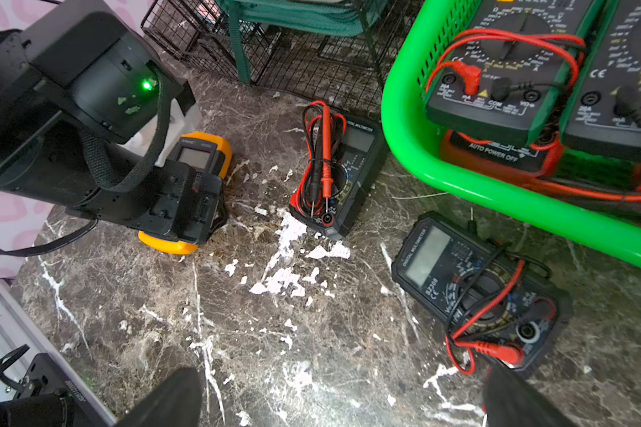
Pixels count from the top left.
Hit the green basket near <449, 1> sideways toward the nearest side edge of the frame. Which way is that, right or left?

Right

Splitting the photo into two halves along a vertical line through the gripper, is the orange multimeter near <203, 149> missing from the left or right part?

Right

If the right half of the photo were blacked out, could you still see the orange multimeter near <203, 149>?

Yes

